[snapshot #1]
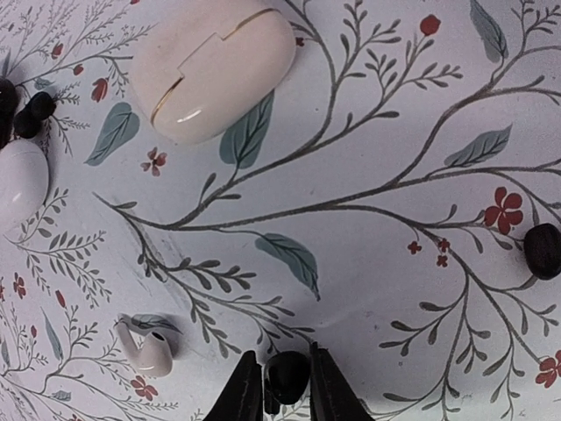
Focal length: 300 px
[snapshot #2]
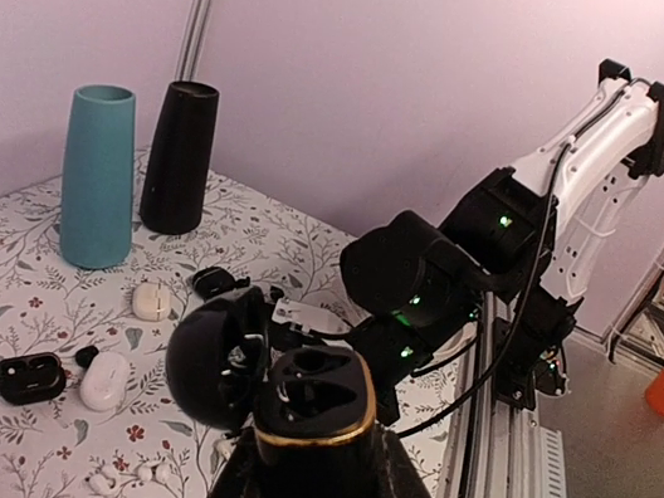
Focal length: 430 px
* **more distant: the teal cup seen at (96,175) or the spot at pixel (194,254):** the spot at pixel (194,254)
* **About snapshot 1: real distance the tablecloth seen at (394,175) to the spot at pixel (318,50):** 4.9 cm
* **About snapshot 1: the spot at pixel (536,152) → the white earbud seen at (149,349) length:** 15.6 cm
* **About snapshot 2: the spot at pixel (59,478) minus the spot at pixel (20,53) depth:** -18.0 cm
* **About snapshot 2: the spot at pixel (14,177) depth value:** 53.4 cm
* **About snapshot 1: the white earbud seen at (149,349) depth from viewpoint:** 9.6 cm
